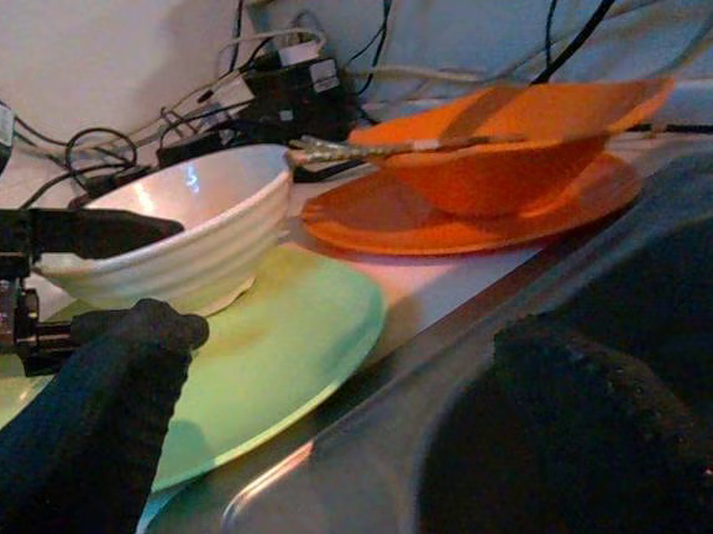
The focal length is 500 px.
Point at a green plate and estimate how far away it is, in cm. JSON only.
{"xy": [305, 326], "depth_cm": 25.2}
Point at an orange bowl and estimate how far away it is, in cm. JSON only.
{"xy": [555, 145], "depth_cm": 25.4}
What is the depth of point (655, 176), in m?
0.330
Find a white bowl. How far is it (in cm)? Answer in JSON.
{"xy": [225, 197], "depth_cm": 33.8}
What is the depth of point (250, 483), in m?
0.176
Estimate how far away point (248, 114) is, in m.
0.654
